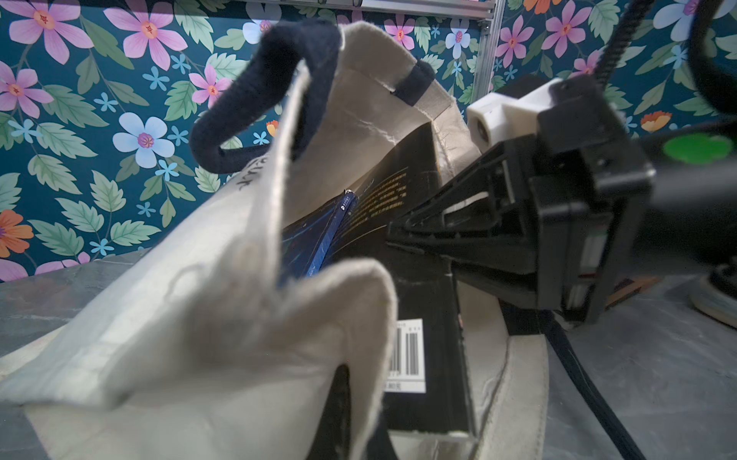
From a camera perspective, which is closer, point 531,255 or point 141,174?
point 531,255

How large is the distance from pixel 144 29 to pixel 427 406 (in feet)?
1.958

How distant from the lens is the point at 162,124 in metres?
0.461

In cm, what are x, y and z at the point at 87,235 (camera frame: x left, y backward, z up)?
(48.8, -46.6, -0.4)

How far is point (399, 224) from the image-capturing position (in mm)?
152

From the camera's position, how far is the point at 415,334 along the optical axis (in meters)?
0.108

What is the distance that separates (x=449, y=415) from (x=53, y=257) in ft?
2.220

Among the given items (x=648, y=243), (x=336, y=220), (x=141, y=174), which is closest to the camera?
(x=648, y=243)

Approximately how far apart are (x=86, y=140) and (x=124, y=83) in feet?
0.355

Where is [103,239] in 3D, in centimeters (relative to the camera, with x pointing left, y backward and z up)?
(47.1, -48.0, -1.1)

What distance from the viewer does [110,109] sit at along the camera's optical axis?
1.382ft

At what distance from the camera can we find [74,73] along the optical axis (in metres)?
0.387

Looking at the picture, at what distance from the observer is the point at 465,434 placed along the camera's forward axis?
82 millimetres

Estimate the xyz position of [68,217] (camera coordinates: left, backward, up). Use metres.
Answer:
(0.498, -0.445, 0.025)

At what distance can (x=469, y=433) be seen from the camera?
8.2 cm

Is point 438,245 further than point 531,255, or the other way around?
point 438,245

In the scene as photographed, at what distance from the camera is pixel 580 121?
0.096 m

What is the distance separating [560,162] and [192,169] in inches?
22.92

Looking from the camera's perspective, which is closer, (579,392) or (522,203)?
(522,203)

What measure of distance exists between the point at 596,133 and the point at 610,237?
3.5 cm

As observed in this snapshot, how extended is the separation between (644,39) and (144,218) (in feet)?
3.210

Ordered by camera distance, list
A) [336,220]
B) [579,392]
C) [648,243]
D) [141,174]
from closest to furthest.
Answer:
1. [648,243]
2. [336,220]
3. [579,392]
4. [141,174]

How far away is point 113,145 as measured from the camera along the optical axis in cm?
43.9
